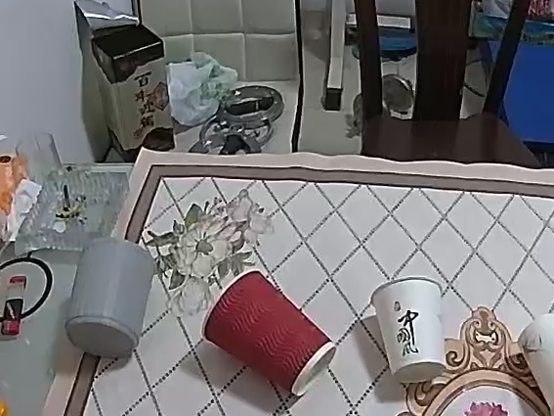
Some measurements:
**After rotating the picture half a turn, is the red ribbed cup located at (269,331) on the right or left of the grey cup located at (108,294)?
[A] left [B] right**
[A] left

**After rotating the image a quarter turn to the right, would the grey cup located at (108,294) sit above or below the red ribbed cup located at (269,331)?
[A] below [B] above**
[B] above

